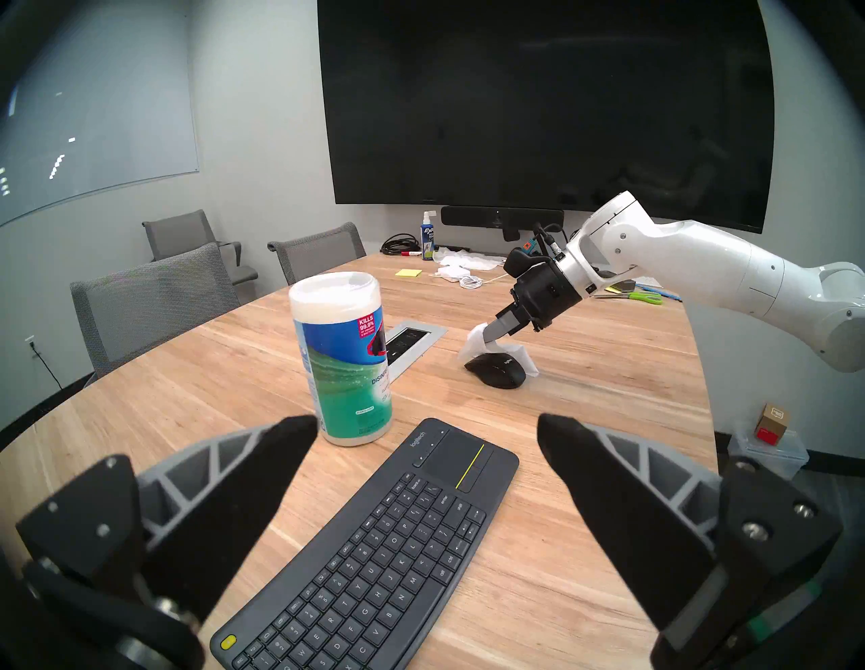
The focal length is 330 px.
When you look at this photo, can you tell me which of the two, the disinfecting wipe at 338,305 or the black Logitech mouse at 500,370, is positioned farther away from the camera that took it? -> black Logitech mouse
What's the depth to the spray bottle at 424,226 (inches)? -> 50.0
Not the length, the width: how wide is the black Logitech mouse at 500,370 (inches)? -> 3.2
depth from camera for the keyboard at 355,603
Use inches. -> 9.7
